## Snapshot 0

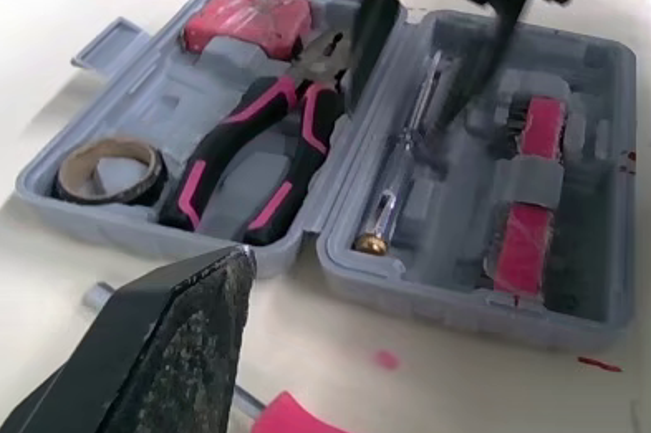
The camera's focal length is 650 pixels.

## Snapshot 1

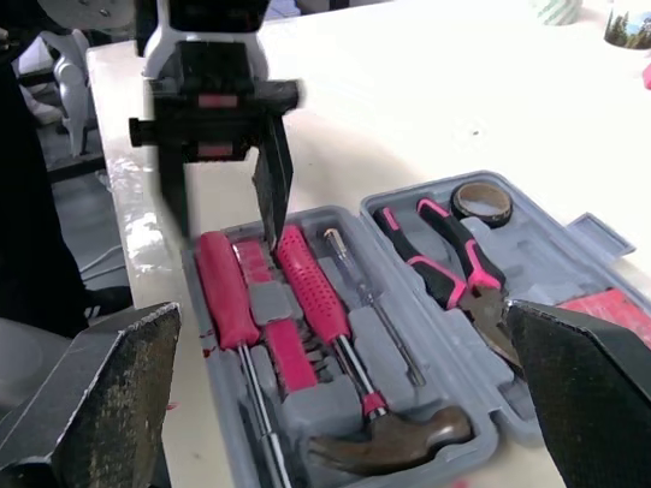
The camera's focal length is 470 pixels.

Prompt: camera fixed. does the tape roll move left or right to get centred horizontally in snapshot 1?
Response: left

